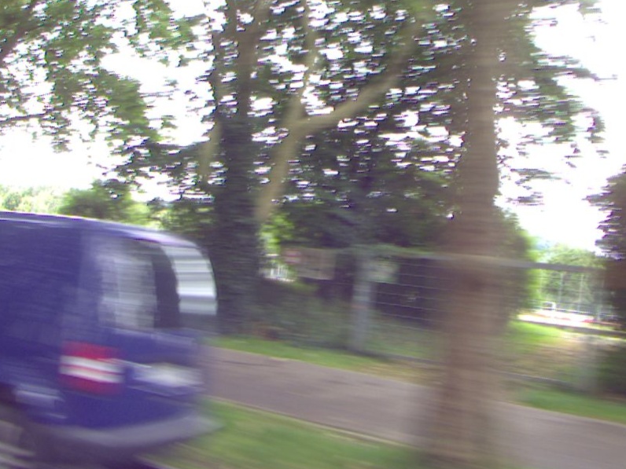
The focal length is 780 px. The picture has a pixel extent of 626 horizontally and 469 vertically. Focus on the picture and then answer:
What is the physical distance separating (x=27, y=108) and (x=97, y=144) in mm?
4788

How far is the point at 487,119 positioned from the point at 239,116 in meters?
10.7

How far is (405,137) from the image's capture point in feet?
78.8

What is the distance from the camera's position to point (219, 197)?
16.3 m

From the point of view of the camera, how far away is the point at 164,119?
25440 millimetres

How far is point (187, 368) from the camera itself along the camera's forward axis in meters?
5.39

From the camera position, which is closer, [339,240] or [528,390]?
[528,390]

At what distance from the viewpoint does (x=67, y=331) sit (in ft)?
15.2

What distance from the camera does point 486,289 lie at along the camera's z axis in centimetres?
614

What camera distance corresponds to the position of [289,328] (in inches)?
715

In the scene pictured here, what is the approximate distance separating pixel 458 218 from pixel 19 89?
25.7 m

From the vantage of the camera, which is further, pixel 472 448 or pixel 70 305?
pixel 472 448

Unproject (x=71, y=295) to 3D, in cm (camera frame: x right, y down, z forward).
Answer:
(-149, 36, 469)

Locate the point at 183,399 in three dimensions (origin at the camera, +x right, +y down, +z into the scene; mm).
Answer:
(-924, 1131, 5437)

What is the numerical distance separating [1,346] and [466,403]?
3540 millimetres

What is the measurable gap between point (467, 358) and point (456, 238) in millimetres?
922

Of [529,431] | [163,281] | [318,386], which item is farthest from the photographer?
[318,386]

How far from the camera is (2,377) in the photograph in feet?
15.3

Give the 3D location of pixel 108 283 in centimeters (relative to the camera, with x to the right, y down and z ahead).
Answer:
(-127, 29, 475)

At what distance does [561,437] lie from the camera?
9333 mm

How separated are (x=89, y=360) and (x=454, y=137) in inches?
134

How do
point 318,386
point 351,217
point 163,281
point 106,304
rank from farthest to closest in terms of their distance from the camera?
1. point 351,217
2. point 318,386
3. point 163,281
4. point 106,304

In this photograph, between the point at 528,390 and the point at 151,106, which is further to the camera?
the point at 151,106
